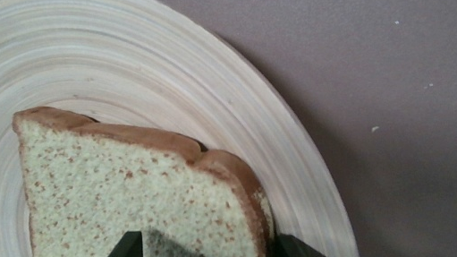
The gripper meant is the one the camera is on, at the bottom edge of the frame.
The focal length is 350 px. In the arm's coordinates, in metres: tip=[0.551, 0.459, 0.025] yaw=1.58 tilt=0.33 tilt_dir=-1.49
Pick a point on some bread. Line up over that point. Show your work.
Bread: at (102, 181)
Spot straight below the gripper: (212, 248)
Offset right in the picture ~ -0.047 m
Offset up in the picture ~ 0.033 m
Picture right, in the arm's axes = (cos(yaw), sin(yaw)) = (cos(1.58), sin(1.58)) = (-0.009, 1.000)
Picture up, in the arm's axes = (-sin(yaw), cos(yaw)) = (-1.000, -0.009)
Move = offset right * picture right + offset up * picture up = -0.047 * (-0.009, 1.000) + 0.033 * (-1.000, -0.009) = (-0.033, -0.047) m
New position = tip + move = (0.551, 0.459) + (-0.033, -0.047) = (0.518, 0.412) m
Length of the move = sqrt((-0.033)**2 + (-0.047)**2) = 0.057 m
Lined up already (within 0.02 m)? 0.057 >= 0.02, so no
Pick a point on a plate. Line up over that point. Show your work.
Plate: at (96, 49)
Spot straight below the gripper: (212, 248)
Offset right in the picture ~ -0.054 m
Offset up in the picture ~ 0.094 m
Picture right, in the arm's axes = (cos(yaw), sin(yaw)) = (cos(1.58), sin(1.58)) = (-0.009, 1.000)
Picture up, in the arm's axes = (-sin(yaw), cos(yaw)) = (-1.000, -0.009)
Move = offset right * picture right + offset up * picture up = -0.054 * (-0.009, 1.000) + 0.094 * (-1.000, -0.009) = (-0.094, -0.055) m
New position = tip + move = (0.551, 0.459) + (-0.094, -0.055) = (0.457, 0.404) m
Length of the move = sqrt((-0.094)**2 + (-0.055)**2) = 0.109 m
Lined up already (within 0.02 m)? 0.109 >= 0.02, so no
